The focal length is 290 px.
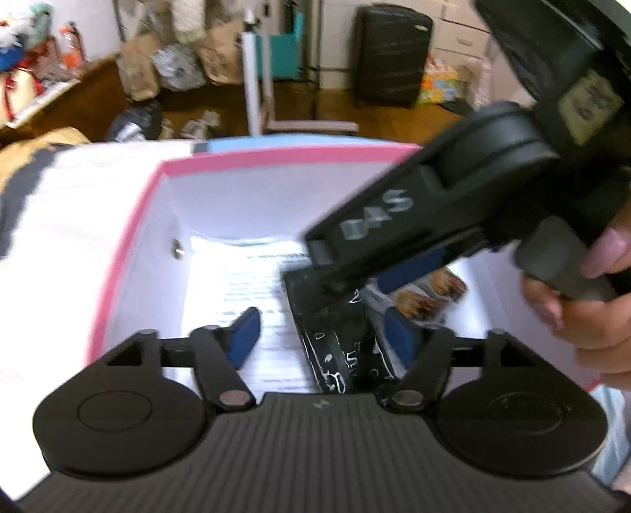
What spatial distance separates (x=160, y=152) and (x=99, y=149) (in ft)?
0.51

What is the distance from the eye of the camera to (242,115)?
48.30 inches

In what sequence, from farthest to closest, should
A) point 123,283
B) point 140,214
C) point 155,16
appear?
point 155,16
point 140,214
point 123,283

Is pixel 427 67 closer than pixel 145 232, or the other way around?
pixel 145 232

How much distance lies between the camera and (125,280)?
5.42 inches

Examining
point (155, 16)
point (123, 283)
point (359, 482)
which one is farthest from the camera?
point (155, 16)

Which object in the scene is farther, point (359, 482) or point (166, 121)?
point (166, 121)

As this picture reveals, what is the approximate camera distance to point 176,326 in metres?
0.20

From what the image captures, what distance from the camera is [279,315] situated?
0.23 m

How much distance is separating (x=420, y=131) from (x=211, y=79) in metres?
0.99

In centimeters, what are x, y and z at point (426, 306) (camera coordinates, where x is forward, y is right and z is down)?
(21.9, 8.5, 4.9)

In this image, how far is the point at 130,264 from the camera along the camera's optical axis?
0.477ft

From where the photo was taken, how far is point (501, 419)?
0.145 ft

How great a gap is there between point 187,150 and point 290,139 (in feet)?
0.49

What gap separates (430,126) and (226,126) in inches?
37.76

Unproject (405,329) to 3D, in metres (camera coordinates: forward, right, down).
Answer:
(0.115, 0.036, 0.036)

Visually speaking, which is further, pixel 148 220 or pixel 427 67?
pixel 427 67

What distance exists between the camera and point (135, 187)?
1.081 ft

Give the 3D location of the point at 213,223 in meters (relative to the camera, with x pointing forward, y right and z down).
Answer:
(0.239, -0.089, -0.018)

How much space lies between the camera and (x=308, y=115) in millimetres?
1220

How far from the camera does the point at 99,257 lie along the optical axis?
0.852ft

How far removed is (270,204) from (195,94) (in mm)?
1452

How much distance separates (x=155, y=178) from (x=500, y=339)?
0.710 feet
